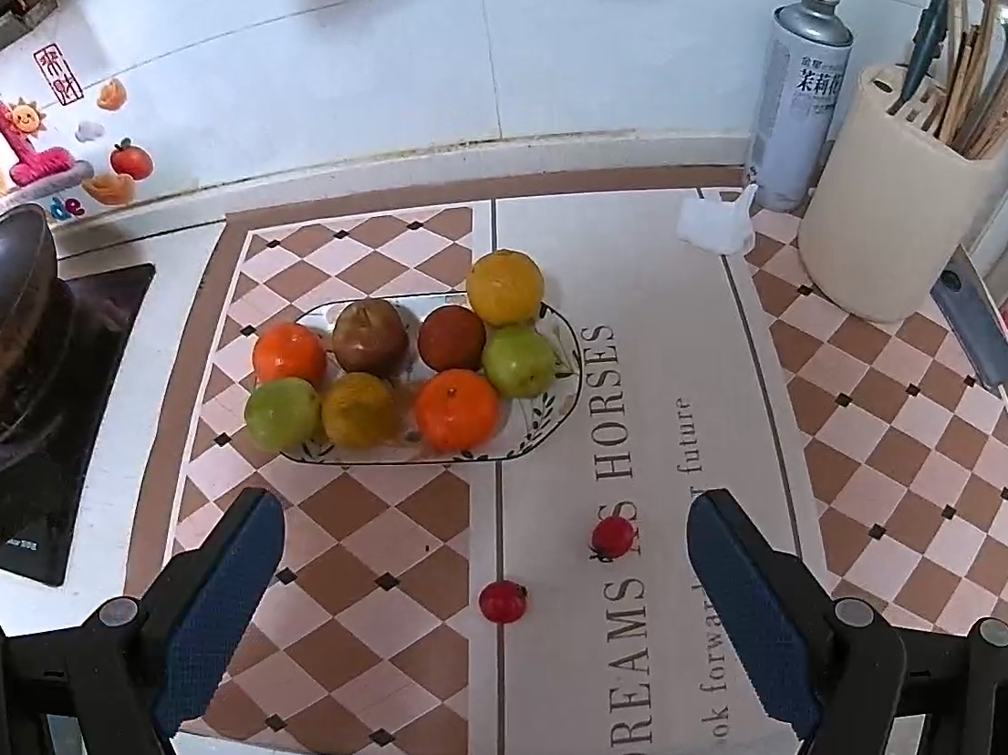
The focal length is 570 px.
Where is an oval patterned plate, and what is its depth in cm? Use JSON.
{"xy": [550, 425], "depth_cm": 42.1}
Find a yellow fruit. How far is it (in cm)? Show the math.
Position in the image: (504, 289)
Opposite edges: (466, 294), (544, 282)
Apparent span = √((544 - 466)² + (294 - 282)²) = 79 px
Physical span ≈ 6.2 cm
Distance = focal length × physical span / apparent span = 570 × 6.2 / 79 = 44.7 cm
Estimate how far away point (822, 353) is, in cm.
44.8
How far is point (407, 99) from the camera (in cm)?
54.5
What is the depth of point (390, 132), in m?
0.580
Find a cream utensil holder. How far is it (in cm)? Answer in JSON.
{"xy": [899, 212], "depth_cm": 35.8}
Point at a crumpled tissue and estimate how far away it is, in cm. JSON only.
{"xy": [712, 221], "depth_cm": 53.3}
